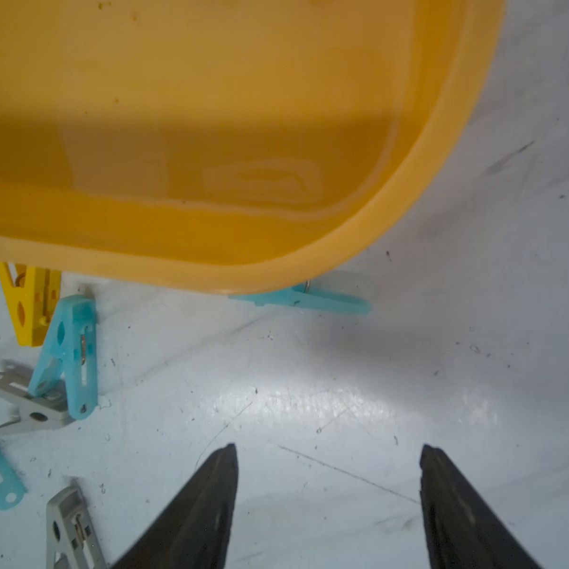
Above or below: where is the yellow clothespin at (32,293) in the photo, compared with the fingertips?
Above

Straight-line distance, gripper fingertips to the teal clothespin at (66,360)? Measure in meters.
0.135 metres

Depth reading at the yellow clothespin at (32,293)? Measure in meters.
0.147 metres

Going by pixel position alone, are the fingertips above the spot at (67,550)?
Yes

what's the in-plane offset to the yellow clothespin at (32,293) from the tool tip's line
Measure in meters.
Left: 0.139 metres, up: 0.019 metres

